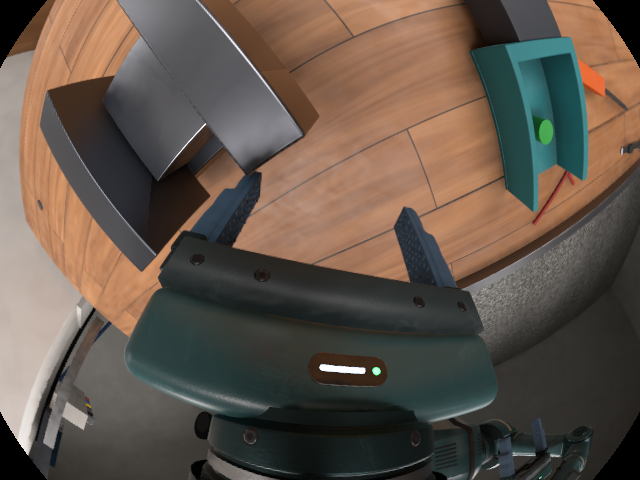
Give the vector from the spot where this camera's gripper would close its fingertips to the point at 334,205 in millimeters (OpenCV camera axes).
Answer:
(10, -17, 132)

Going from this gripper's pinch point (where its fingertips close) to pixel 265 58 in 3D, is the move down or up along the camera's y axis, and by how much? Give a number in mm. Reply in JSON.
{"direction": "up", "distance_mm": 72}

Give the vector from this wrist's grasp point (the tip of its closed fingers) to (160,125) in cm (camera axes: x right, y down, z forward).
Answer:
(-13.0, -6.0, -3.0)

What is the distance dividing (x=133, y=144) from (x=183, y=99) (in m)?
0.07

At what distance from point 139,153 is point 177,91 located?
68mm

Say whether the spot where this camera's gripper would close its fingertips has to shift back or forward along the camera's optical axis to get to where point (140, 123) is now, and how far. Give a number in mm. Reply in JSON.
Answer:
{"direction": "back", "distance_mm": 33}

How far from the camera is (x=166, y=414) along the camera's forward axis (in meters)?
2.72

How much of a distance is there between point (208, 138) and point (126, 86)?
9.6cm

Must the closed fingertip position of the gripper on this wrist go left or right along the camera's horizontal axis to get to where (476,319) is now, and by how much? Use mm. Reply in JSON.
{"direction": "right", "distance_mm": 50}

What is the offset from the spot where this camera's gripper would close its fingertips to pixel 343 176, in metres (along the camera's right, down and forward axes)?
(0.020, -0.049, 0.107)

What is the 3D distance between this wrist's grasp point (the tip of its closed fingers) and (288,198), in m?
0.14

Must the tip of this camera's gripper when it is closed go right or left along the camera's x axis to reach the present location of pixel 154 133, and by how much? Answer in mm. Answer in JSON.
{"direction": "left", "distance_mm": 139}

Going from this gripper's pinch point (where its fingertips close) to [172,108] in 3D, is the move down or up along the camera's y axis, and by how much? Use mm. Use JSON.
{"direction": "up", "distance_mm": 67}

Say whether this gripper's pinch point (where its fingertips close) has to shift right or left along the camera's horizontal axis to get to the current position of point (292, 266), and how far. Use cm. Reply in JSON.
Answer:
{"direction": "left", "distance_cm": 1.7}

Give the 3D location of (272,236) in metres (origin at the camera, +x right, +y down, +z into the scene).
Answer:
(-0.070, -0.005, 0.318)

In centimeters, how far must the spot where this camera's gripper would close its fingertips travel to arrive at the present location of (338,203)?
13.2

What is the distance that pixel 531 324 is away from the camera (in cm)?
217.5

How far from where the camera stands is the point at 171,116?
0.382 feet

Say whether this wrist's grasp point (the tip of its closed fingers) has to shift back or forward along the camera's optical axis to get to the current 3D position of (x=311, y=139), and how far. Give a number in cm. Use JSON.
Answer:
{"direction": "forward", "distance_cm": 8.2}

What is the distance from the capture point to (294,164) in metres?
0.25
